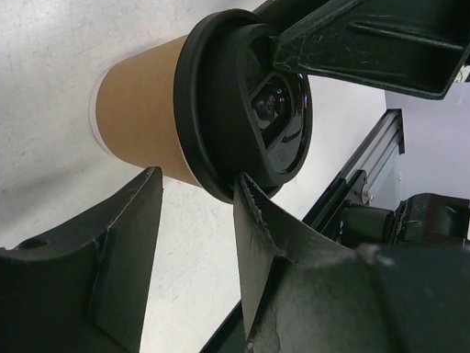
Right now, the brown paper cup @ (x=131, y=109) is five centimetres from the gripper tips.
